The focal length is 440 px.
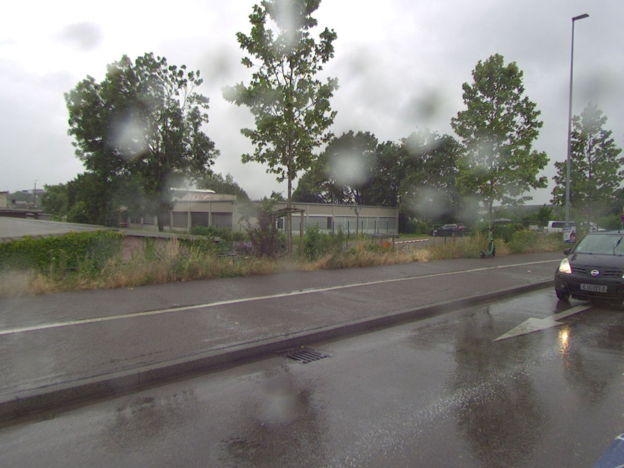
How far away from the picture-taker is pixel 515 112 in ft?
69.8

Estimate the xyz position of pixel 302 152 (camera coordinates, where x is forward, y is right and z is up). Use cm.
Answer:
(1198, -29, 213)

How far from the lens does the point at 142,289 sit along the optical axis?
766 centimetres

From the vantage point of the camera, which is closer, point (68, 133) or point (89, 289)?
point (89, 289)

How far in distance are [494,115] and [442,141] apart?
150ft

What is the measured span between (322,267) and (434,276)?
2.82 m

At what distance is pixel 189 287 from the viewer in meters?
8.04

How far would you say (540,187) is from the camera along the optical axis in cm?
2092

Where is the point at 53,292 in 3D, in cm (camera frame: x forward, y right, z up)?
(704, -429, -93)

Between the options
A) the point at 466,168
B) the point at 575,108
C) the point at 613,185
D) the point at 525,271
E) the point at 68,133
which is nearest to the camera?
the point at 525,271

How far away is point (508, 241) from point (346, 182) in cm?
5263

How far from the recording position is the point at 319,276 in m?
10.2

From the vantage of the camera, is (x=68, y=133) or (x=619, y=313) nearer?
(x=619, y=313)

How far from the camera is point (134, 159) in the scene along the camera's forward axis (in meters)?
31.8

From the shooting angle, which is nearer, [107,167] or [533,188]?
[533,188]

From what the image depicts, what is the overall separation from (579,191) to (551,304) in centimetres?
2358

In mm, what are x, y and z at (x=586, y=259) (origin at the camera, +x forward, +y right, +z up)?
(8909, 5247, -470)

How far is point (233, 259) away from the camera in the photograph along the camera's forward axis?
10017 millimetres

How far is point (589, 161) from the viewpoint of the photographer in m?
28.4

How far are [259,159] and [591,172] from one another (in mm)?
26182

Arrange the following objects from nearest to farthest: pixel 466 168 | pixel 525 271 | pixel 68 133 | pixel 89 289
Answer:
pixel 89 289 → pixel 525 271 → pixel 466 168 → pixel 68 133

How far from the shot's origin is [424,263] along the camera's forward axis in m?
14.0

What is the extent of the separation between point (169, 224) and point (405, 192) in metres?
33.0
